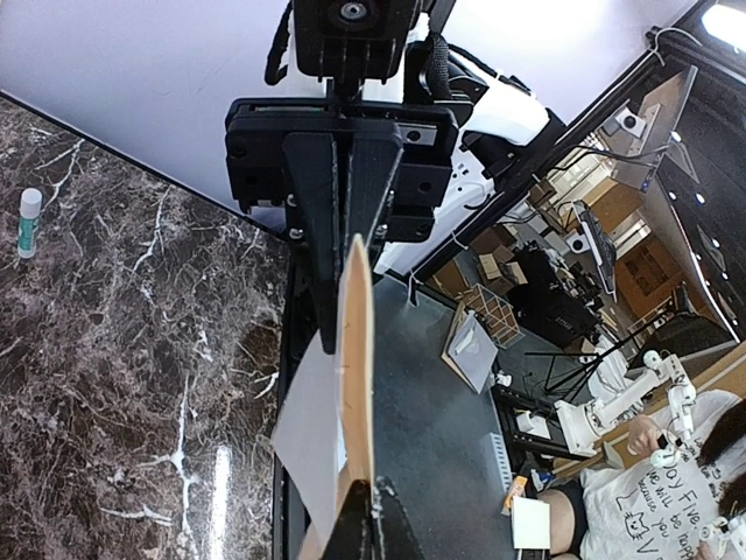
Projected onto the approach axis, the distance from the fingertips to the green label comes to two hundred fifty-one millimetres.
For the fingers to point right at the small glue stick at (32, 197), the wrist-cam view says move up.
In the photo, the green label is found to the left of the gripper.
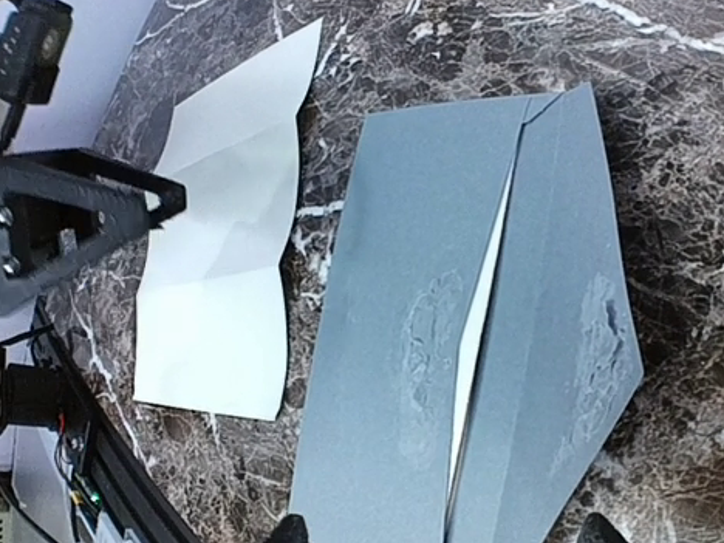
Projected onto the approach axis, the distance from the fingertips to the envelope at (477, 372) comes to one hundred six millimetres.
In the photo, the envelope at (477, 372) is found to the right of the gripper.
